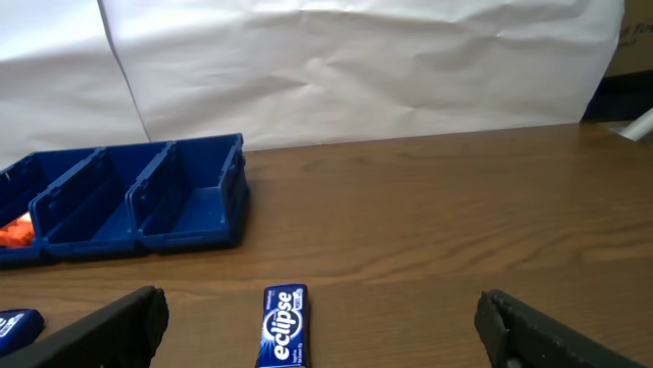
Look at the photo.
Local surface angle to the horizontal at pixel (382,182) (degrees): 0
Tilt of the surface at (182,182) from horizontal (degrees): 89
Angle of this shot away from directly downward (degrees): 60
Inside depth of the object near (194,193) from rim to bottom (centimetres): 8
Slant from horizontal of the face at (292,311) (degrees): 4
